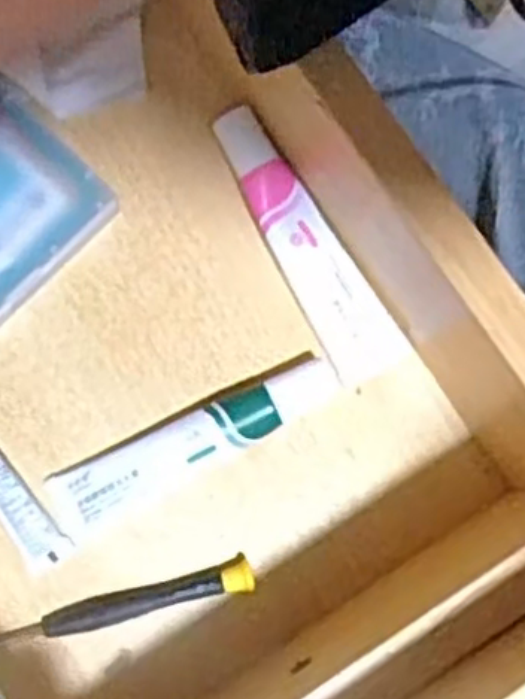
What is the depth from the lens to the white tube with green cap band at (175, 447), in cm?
37.2
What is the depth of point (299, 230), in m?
0.372
